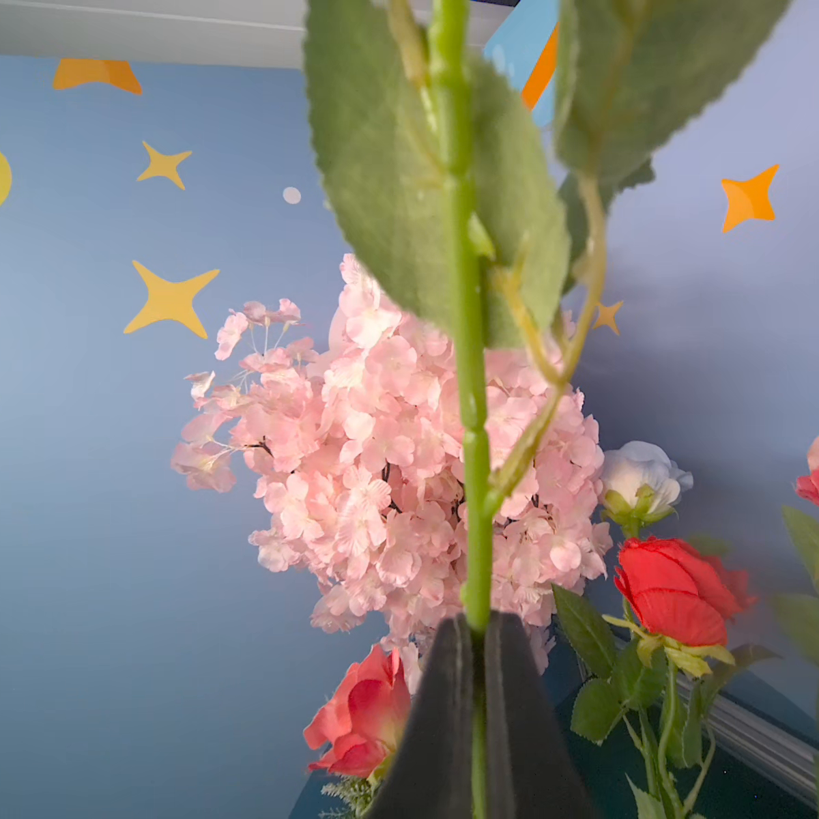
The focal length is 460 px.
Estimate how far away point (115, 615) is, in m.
0.475
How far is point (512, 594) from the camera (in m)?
0.334
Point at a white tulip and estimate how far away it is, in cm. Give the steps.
Location: (639, 465)
Edges: (627, 503), (661, 449)
Apparent size = √((661 − 627)² + (503 − 449)²) = 64 px
True size ≈ 5.4 cm
Depth = focal length × true size ÷ apparent size = 460 × 5.4 ÷ 64 = 38.8 cm
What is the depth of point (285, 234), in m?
0.548
